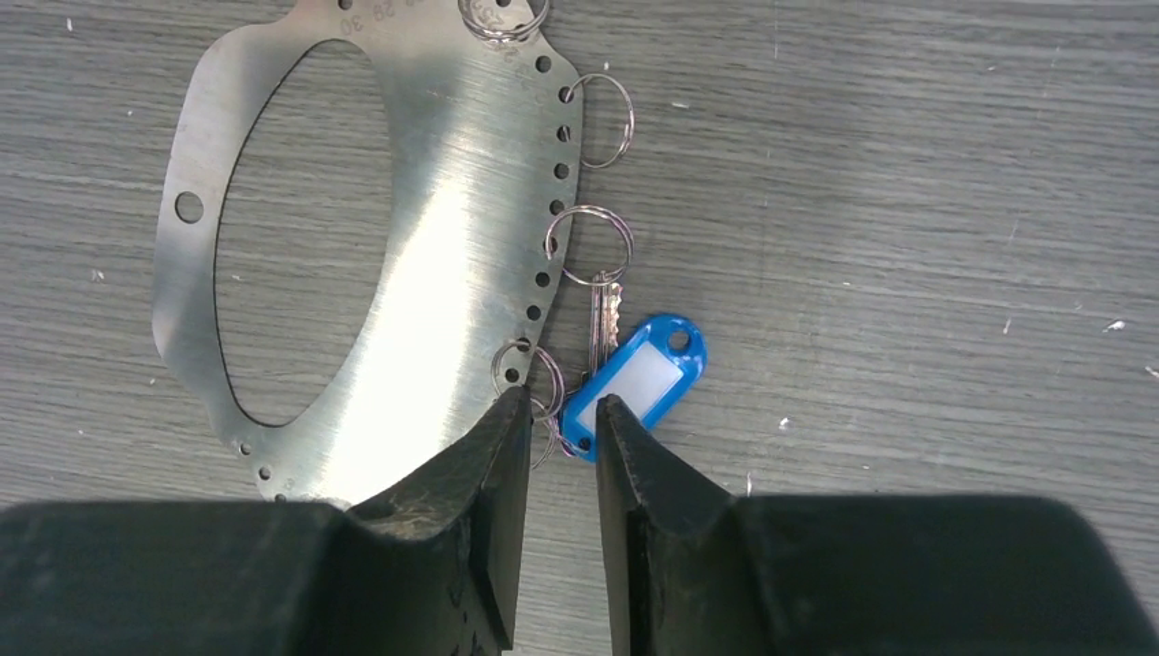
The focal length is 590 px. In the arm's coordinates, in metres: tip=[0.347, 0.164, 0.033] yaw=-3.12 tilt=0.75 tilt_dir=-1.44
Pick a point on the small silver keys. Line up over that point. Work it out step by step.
Small silver keys: at (603, 308)
Where the gripper would land: (568, 389)
Gap right in the picture ≈ 0.010 m
Gap up in the picture ≈ 0.024 m
Picture right, in the arm's axes = (cos(yaw), sin(yaw)) = (cos(-3.12), sin(-3.12)) = (-1.000, -0.022)
Picture up, in the arm's axes = (-sin(yaw), cos(yaw)) = (0.022, -1.000)
Move = gap right × picture right + gap up × picture up = 0.010 × (-1.000, -0.022) + 0.024 × (0.022, -1.000) = (-0.009, -0.024) m
Goal = tip + move = (0.347, 0.164) + (-0.009, -0.024) = (0.338, 0.140) m
Length of the move = √((-0.009)² + (-0.024)²) = 0.026 m
Lined up before the move (within 0.02 m)? 0.026 ≥ 0.02, so no
